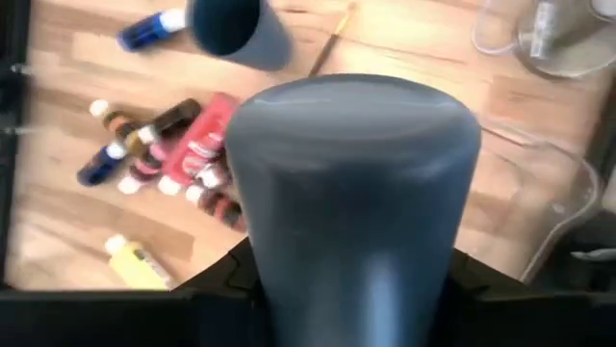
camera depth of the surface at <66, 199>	55.3 cm.
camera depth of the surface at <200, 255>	47.8 cm.
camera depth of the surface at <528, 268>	34.9 cm.
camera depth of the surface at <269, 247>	6.0 cm.
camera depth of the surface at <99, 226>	53.5 cm.
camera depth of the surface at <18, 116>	56.2 cm.
